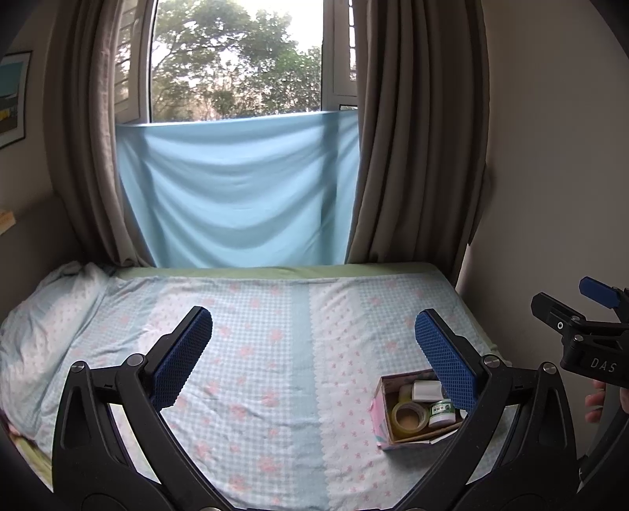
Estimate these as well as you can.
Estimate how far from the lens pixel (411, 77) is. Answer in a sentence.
Pixel (411, 77) is at a depth of 27.0 in.
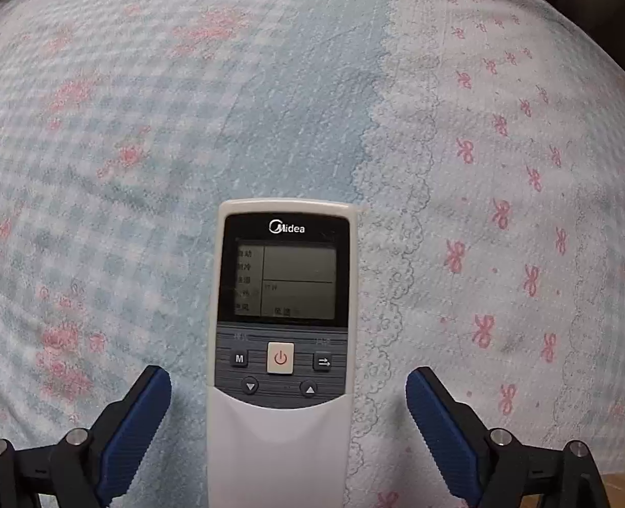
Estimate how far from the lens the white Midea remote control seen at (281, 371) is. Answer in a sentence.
The white Midea remote control seen at (281, 371) is at a depth of 4.2 in.
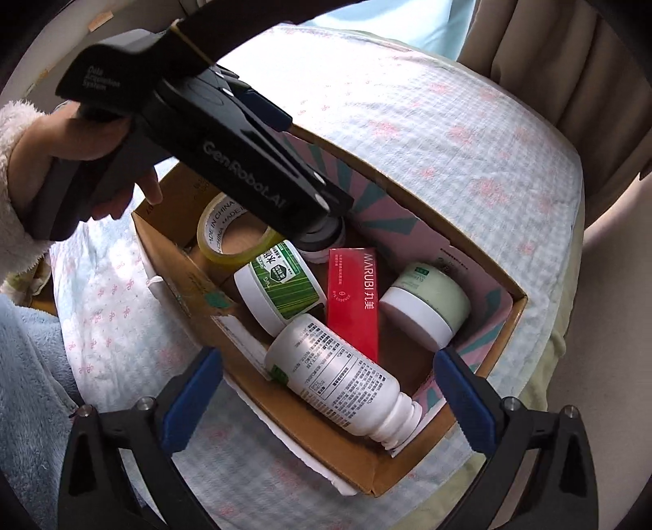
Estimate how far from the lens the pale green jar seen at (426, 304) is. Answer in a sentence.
The pale green jar seen at (426, 304) is at a depth of 6.6 in.
